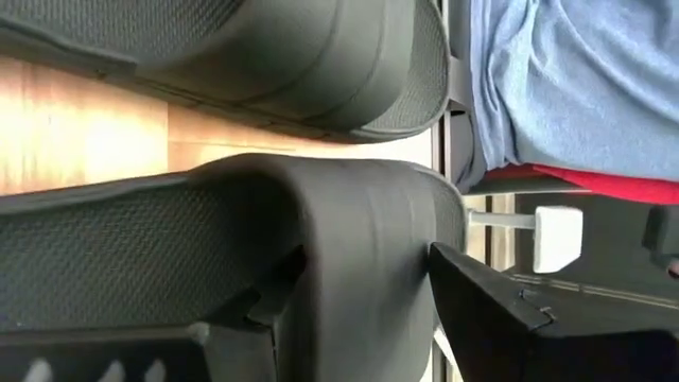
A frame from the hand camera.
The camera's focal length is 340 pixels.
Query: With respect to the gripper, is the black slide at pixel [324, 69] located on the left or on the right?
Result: left
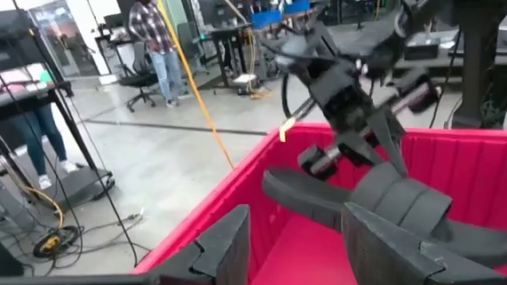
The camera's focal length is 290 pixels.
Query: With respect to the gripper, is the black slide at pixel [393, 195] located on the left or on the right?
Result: right
